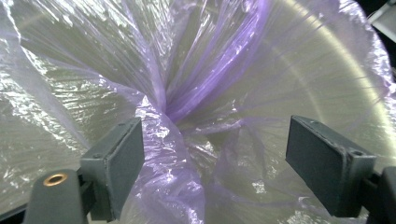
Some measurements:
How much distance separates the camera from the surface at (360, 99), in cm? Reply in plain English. The distance from the camera to the surface at (360, 99) is 10.5cm.
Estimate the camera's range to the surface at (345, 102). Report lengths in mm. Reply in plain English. The camera is separated from the surface at (345, 102) by 112mm.
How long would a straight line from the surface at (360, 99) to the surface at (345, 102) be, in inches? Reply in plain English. The segment joining the surface at (360, 99) and the surface at (345, 102) has a length of 0.3in.
